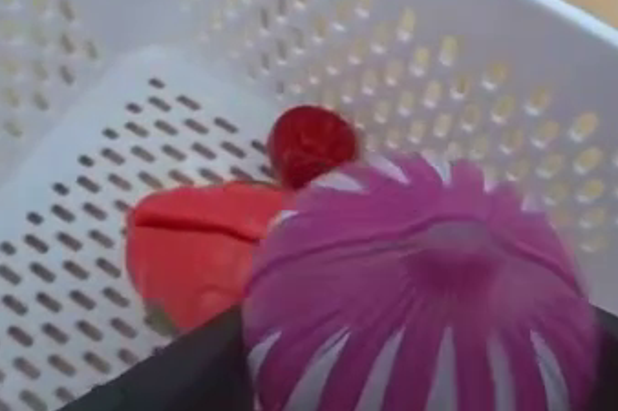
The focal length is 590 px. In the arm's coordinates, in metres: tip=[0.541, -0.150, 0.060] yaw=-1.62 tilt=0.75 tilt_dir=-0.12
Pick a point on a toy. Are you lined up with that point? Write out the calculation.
Toy: pixel (425, 337)
Spot straight below the gripper: (421, 322)
Offset right in the image ~ -0.005 m
Offset up in the image ~ -0.009 m
Image right, in the arm's axes = (cos(yaw), sin(yaw)) = (cos(-1.62), sin(-1.62)) = (-0.049, -0.999)
Image up, in the arm's axes = (-sin(yaw), cos(yaw)) = (0.999, -0.049)
Move = offset right * image right + offset up * image up = -0.005 * (-0.049, -0.999) + (-0.009) * (0.999, -0.049) = (-0.009, 0.005) m
Goal = tip + move = (0.541, -0.150) + (-0.009, 0.005) = (0.532, -0.145) m
Length of the move = sqrt((-0.009)**2 + 0.005**2) = 0.010 m
Lined up (within 0.02 m)? 0.010 < 0.02, so yes
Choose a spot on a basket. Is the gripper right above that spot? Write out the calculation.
Basket: pixel (50, 63)
Spot straight below the gripper: (421, 322)
Offset right in the image ~ -0.096 m
Offset up in the image ~ 0.079 m
Image right, in the arm's axes = (cos(yaw), sin(yaw)) = (cos(-1.62), sin(-1.62)) = (-0.049, -0.999)
Image up, in the arm's axes = (-sin(yaw), cos(yaw)) = (0.999, -0.049)
Move = offset right * image right + offset up * image up = -0.096 * (-0.049, -0.999) + 0.079 * (0.999, -0.049) = (0.084, 0.092) m
Goal = tip + move = (0.541, -0.150) + (0.084, 0.092) = (0.625, -0.058) m
Length of the move = sqrt(0.084**2 + 0.092**2) = 0.125 m
Lined up (within 0.02 m)? 0.125 >= 0.02, so no
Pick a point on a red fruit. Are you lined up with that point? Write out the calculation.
Red fruit: pixel (315, 137)
Spot straight below the gripper: (421, 322)
Offset right in the image ~ -0.021 m
Offset up in the image ~ 0.061 m
Image right, in the arm's axes = (cos(yaw), sin(yaw)) = (cos(-1.62), sin(-1.62)) = (-0.049, -0.999)
Image up, in the arm's axes = (-sin(yaw), cos(yaw)) = (0.999, -0.049)
Move = offset right * image right + offset up * image up = -0.021 * (-0.049, -0.999) + 0.061 * (0.999, -0.049) = (0.062, 0.018) m
Goal = tip + move = (0.541, -0.150) + (0.062, 0.018) = (0.603, -0.132) m
Length of the move = sqrt(0.062**2 + 0.018**2) = 0.065 m
Lined up (within 0.02 m)? 0.065 >= 0.02, so no
